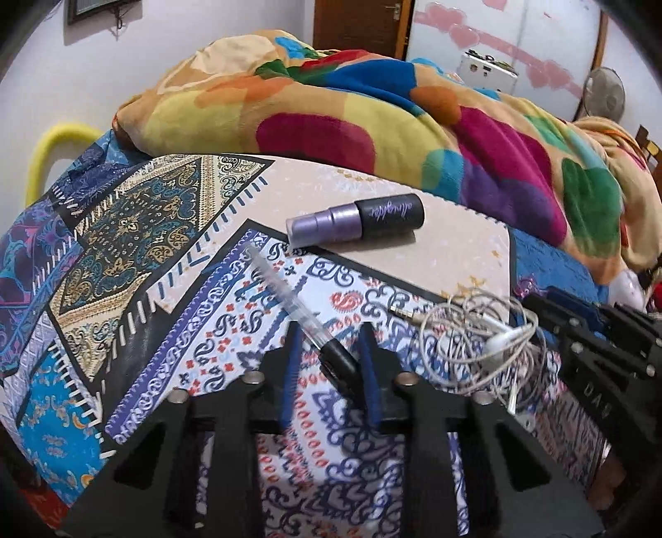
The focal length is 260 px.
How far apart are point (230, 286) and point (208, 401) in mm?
80

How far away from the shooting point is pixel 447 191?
0.24 m

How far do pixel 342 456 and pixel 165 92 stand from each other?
53.8 cm

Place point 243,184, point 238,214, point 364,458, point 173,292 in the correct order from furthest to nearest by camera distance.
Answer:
1. point 243,184
2. point 238,214
3. point 173,292
4. point 364,458

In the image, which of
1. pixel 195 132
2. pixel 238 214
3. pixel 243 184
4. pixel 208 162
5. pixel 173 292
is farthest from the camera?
pixel 195 132

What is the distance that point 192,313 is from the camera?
4.98 inches

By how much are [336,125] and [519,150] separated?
21.3 centimetres

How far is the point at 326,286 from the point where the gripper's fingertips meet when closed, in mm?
26

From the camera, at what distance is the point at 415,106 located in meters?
0.25

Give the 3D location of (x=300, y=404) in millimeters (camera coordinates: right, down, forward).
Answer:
(-14, 63, 103)

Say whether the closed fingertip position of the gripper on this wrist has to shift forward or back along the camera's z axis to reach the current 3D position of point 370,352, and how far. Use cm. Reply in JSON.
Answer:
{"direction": "back", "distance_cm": 3.4}

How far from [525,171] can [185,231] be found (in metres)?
0.33

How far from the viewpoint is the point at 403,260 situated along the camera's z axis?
154 millimetres

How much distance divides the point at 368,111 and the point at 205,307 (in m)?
0.25

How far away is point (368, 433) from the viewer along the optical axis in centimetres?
9.6

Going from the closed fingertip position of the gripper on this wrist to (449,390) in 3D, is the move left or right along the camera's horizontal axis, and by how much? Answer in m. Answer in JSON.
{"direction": "right", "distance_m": 0.060}

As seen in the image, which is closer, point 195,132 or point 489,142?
point 489,142

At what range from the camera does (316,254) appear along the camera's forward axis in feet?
0.50

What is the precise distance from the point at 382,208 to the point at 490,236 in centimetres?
10.1

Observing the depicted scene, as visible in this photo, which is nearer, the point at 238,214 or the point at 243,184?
the point at 238,214

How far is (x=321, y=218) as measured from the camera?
145mm

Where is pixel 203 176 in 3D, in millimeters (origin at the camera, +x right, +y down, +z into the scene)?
(-121, -86, 208)

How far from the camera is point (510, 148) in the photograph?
0.681 ft

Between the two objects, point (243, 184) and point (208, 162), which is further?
point (208, 162)

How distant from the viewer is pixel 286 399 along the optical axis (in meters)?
0.07

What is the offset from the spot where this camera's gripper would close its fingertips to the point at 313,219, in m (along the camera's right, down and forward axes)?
(-0.010, -0.062, 0.015)

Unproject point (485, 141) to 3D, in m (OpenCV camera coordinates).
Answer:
(0.170, -0.138, 0.216)
